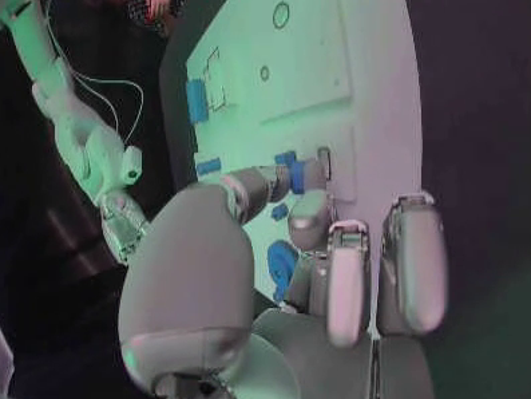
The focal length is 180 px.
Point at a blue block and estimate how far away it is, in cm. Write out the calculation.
Location: (195, 91)
Opposite edges: (194, 79), (199, 120)
Span in pixels = √((199 - 194)² + (120 - 79)²) = 41 px
Real span ≈ 6.2 cm
Distance from the camera = focal length · real span / span in pixels = 180 · 6.2 / 41 = 27.2 cm
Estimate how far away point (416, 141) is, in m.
0.097
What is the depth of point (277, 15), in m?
0.138
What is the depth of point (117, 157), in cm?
26.0
